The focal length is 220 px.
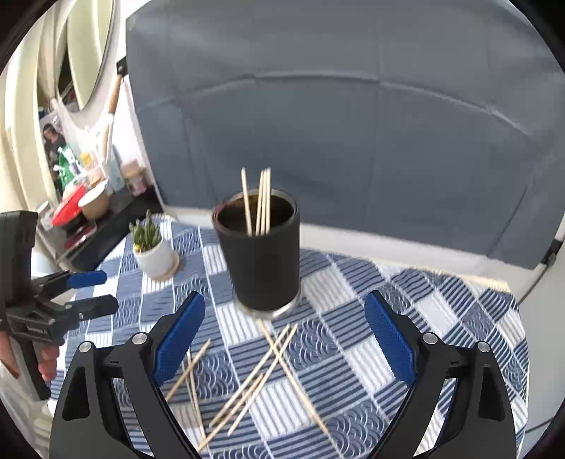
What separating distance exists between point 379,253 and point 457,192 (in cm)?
22.1

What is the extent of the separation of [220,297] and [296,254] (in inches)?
6.67

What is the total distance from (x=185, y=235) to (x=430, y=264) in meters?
0.581

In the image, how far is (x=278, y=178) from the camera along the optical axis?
431mm

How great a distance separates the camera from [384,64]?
0.229 meters

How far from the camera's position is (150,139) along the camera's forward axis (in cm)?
47.3

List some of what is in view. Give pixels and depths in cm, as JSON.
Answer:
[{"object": "blue patterned tablecloth", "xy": [406, 282], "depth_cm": 34.3}, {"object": "black holder cup", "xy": [261, 258], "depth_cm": 24.3}]

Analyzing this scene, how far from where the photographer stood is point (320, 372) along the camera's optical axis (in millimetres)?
249

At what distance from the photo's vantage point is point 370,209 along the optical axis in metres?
0.405

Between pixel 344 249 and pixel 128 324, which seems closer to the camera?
pixel 128 324

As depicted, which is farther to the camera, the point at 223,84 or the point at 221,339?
the point at 223,84

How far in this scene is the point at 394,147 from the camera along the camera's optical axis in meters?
0.311

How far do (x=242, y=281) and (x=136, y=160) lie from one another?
0.527m

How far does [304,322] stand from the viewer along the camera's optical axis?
31.2 centimetres

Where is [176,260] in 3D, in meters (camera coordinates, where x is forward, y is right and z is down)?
(0.410, -0.216, 0.053)

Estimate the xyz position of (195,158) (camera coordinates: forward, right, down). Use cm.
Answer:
(46.4, -20.4, -18.2)

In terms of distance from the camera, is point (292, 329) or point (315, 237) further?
point (315, 237)

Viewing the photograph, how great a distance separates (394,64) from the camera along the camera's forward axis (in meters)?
0.222
